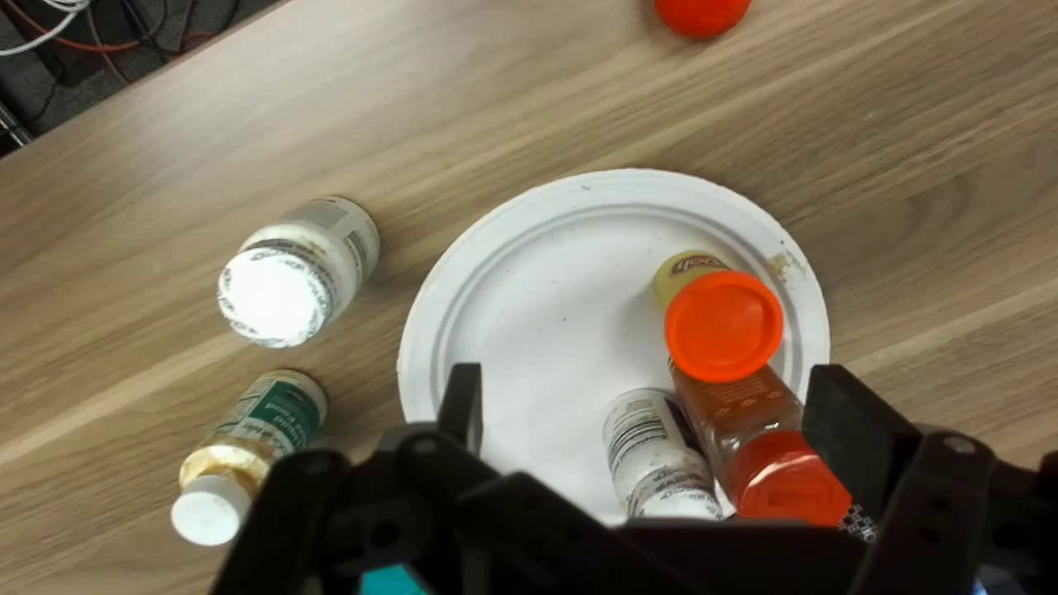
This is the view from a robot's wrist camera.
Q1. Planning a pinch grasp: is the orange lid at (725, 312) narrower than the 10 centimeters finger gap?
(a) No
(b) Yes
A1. b

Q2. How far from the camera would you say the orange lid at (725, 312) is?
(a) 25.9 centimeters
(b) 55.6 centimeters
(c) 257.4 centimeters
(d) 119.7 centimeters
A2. a

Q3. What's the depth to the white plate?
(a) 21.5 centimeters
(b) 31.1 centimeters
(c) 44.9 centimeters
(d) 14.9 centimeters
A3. b

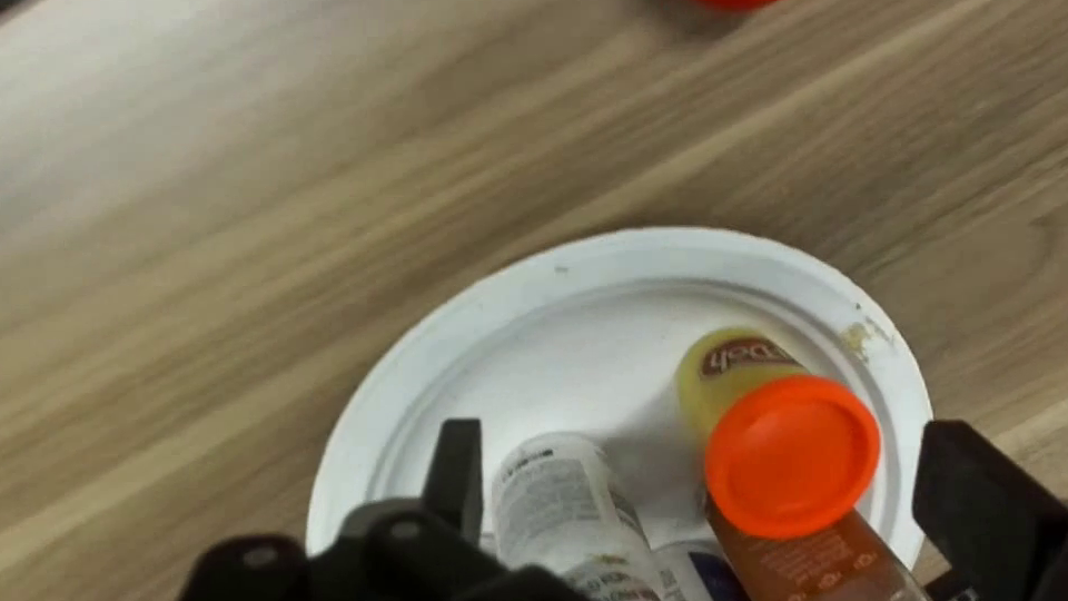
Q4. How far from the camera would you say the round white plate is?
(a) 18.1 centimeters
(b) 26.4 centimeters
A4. b

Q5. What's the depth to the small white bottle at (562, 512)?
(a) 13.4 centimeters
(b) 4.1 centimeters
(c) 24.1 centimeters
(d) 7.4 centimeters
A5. c

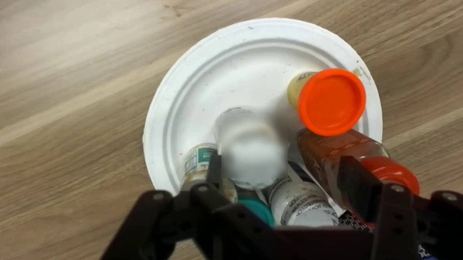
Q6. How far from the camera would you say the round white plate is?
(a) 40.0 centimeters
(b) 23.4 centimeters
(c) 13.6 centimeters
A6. b

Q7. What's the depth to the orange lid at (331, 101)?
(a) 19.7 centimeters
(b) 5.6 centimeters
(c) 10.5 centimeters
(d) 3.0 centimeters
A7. a

